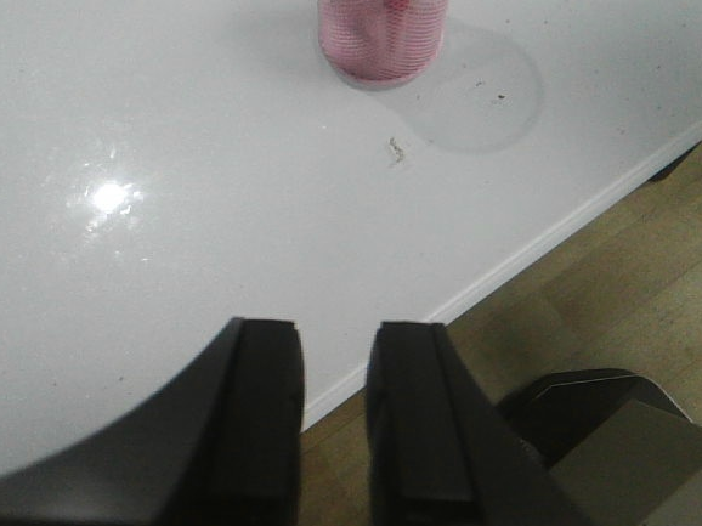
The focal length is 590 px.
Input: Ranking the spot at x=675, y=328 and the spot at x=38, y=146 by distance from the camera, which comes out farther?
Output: the spot at x=675, y=328
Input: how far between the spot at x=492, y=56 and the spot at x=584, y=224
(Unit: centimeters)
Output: 12.4 centimetres
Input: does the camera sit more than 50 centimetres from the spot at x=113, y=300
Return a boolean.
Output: false
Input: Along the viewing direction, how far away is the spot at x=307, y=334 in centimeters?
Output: 33.3 centimetres
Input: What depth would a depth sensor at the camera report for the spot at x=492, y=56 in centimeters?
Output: 38.2 centimetres
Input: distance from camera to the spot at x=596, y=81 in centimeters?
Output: 37.4 centimetres
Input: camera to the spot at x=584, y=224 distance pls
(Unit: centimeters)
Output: 34.9 centimetres
